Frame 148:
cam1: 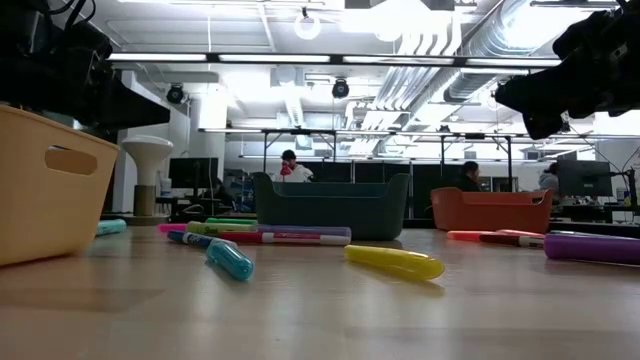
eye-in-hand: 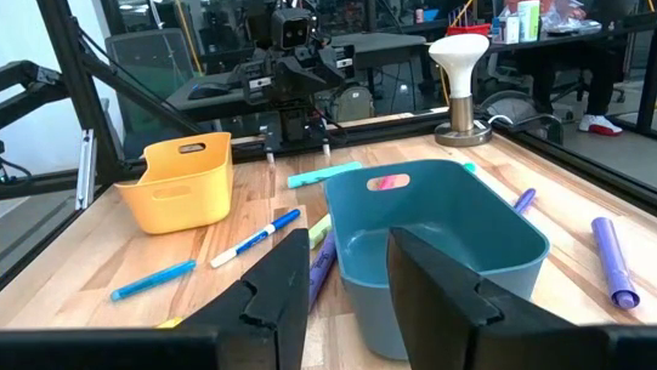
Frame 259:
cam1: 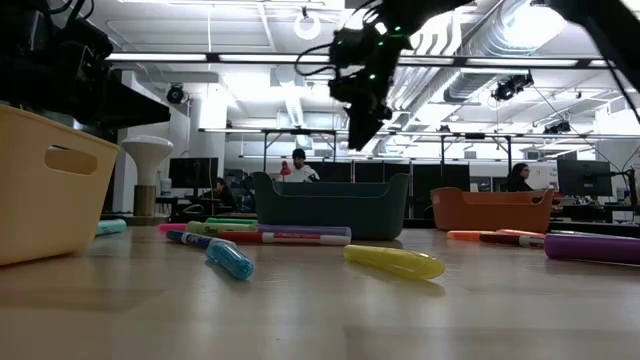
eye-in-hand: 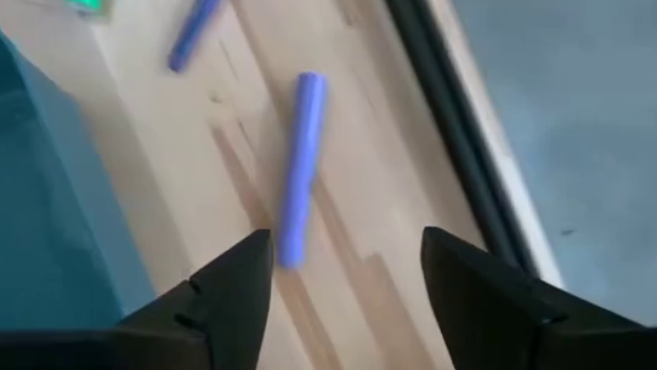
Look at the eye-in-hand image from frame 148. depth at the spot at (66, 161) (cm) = 290
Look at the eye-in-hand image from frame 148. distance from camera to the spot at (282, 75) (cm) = 54
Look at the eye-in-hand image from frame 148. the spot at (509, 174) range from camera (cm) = 56
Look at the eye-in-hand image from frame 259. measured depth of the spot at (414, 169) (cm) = 27
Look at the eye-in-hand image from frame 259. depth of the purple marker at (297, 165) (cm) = 24
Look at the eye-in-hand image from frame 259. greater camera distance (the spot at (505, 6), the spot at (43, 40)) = spot at (505, 6)
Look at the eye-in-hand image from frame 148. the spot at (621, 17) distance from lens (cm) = 248
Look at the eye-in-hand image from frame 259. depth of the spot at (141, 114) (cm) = 24
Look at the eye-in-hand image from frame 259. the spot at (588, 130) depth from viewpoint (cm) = 114
